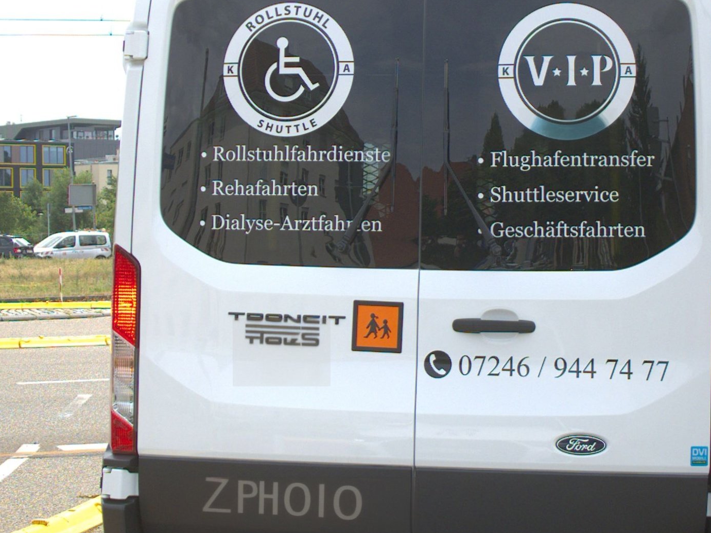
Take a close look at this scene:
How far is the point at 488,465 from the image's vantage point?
499cm

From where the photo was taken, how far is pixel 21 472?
10731 millimetres

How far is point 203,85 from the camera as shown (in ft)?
17.2

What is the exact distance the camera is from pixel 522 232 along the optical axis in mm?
5133

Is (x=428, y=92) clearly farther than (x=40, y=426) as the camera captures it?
No

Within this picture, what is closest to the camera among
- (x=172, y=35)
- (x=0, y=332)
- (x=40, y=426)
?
(x=172, y=35)

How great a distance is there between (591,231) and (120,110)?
4.65 feet

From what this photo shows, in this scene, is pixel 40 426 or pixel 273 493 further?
pixel 40 426

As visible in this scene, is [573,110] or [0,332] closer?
[573,110]

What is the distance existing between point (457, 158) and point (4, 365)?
13099mm

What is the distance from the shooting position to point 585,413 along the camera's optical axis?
500 centimetres

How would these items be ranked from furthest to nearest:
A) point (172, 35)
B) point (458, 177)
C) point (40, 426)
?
point (40, 426) > point (172, 35) > point (458, 177)

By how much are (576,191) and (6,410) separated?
31.4 feet

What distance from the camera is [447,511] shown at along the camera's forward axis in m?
5.04

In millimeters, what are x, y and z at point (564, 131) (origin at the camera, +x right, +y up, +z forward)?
(599, 384, 5069)

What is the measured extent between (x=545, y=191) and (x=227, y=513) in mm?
1339

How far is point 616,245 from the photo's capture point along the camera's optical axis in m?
5.06

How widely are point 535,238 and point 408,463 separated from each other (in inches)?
29.7

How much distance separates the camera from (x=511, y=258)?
5.00 m

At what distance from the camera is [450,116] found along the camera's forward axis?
5047mm

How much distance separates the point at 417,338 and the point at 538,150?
64cm

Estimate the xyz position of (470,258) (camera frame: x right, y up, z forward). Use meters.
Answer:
(0.33, 0.02, 5.05)

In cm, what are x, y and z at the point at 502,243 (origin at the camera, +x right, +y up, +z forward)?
(42, 6, 501)
